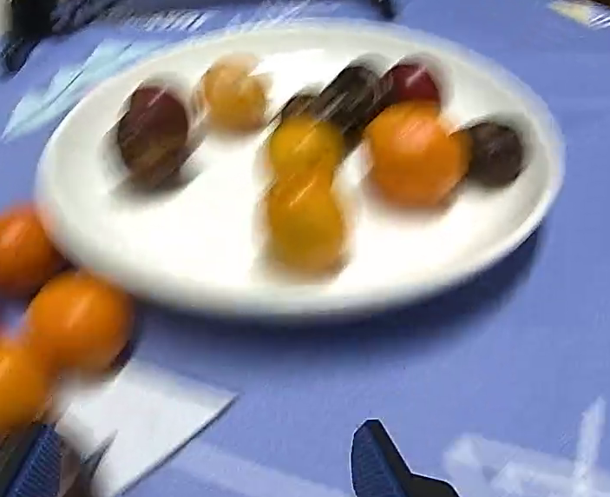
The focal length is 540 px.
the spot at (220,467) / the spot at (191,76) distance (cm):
25.4
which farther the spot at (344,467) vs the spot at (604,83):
spot at (604,83)
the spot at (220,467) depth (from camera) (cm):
15.8
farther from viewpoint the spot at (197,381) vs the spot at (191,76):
spot at (191,76)
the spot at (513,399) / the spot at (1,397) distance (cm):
17.4
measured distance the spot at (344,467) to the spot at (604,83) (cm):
35.3
